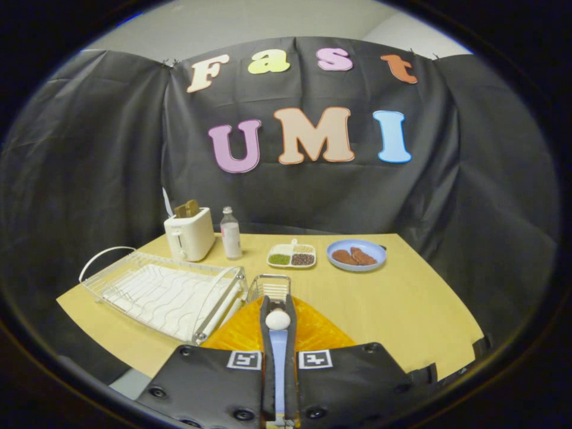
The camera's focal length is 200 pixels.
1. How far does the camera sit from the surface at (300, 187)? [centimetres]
Looks like 87.6 centimetres.
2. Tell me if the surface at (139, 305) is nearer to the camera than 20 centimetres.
no
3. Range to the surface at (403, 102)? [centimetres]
Looks like 65.7 centimetres.
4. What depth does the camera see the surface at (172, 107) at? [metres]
The depth is 0.874 metres.
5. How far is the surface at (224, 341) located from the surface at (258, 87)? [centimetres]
Around 108.5 centimetres.
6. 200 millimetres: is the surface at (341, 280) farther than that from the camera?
yes
